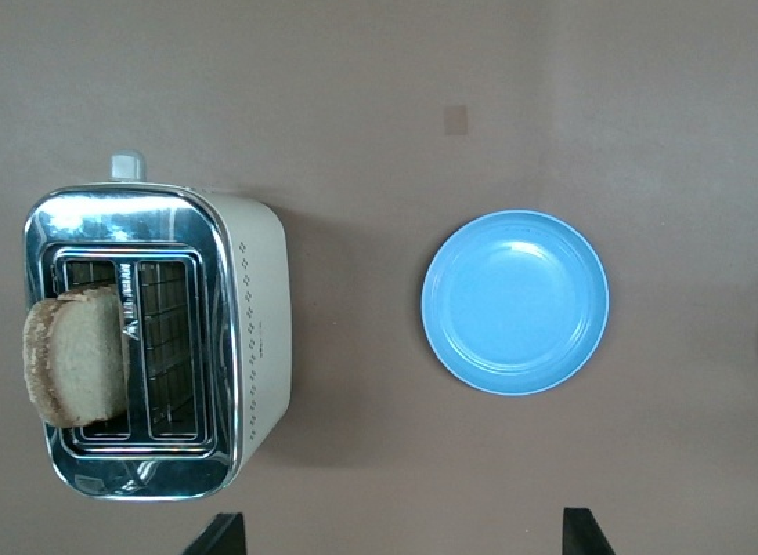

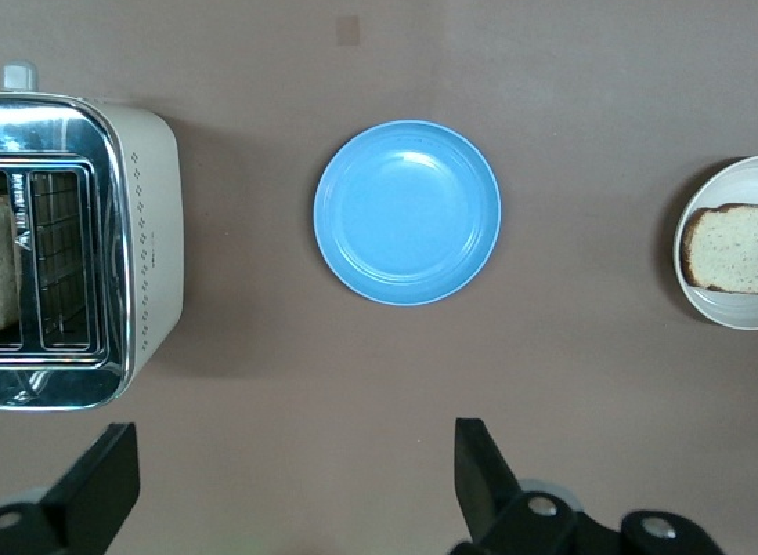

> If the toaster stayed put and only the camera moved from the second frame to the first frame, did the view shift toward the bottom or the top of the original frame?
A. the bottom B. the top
B.
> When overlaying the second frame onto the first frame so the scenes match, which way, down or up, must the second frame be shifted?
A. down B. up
A.
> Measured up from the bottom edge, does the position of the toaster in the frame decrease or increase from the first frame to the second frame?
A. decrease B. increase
B.
